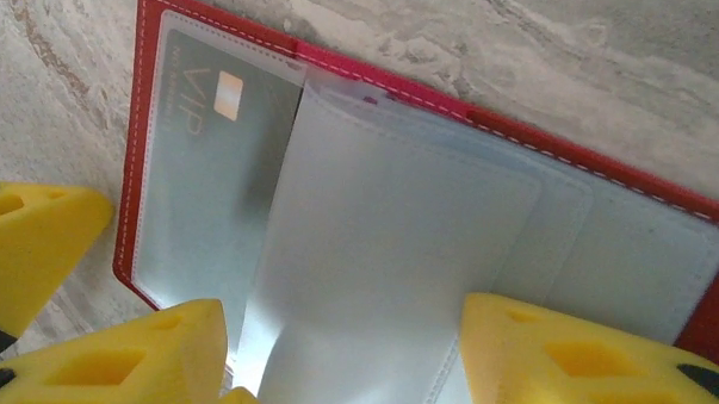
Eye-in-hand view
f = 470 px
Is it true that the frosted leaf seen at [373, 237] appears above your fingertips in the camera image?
Yes.
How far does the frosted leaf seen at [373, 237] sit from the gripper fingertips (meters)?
0.017 meters.
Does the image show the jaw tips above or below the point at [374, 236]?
Below.
